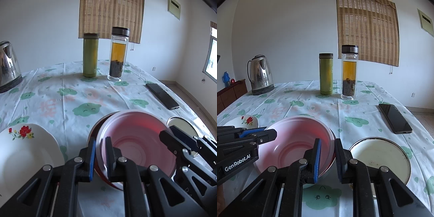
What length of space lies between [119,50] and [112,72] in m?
0.098

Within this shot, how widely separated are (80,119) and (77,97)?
8.5cm

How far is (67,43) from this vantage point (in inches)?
50.05

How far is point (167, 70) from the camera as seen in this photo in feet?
7.743

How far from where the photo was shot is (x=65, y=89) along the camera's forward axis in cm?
31.6

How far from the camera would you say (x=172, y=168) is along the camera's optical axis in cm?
10.1

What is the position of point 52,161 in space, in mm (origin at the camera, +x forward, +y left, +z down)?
(117, 81, 76)

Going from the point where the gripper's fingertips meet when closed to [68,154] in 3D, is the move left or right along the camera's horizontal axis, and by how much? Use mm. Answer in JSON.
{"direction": "left", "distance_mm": 60}

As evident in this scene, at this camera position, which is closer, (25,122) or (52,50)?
(25,122)

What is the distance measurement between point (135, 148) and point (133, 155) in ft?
0.042

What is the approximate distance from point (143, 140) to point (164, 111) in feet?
0.607

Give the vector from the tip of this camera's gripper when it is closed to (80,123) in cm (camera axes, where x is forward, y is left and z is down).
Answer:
(9.0, 5.3, -0.9)

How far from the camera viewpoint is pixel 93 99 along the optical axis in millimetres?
288

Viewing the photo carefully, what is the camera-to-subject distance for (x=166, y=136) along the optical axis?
0.119 m

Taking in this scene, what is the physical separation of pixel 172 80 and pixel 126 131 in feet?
10.886

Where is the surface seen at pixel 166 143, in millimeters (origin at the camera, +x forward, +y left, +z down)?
(118, -80, 46)

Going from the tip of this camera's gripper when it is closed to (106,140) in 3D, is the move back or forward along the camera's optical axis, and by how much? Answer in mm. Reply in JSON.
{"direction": "back", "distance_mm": 19}

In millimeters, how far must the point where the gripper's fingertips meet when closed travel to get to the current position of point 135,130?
65

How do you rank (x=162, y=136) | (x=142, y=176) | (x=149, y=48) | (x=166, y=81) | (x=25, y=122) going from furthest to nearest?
(x=166, y=81) > (x=149, y=48) > (x=25, y=122) > (x=162, y=136) > (x=142, y=176)

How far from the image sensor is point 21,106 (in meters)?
0.231

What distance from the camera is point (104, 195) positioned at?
11.2cm

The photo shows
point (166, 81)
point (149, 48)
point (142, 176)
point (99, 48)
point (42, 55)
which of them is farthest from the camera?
point (166, 81)

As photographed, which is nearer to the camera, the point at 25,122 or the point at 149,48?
the point at 25,122

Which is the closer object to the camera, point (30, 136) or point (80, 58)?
point (30, 136)

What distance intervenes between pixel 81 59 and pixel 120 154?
1.754 m

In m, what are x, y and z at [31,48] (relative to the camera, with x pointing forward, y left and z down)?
(1.043, 1.160, -0.967)

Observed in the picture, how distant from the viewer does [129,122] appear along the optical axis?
0.158 m
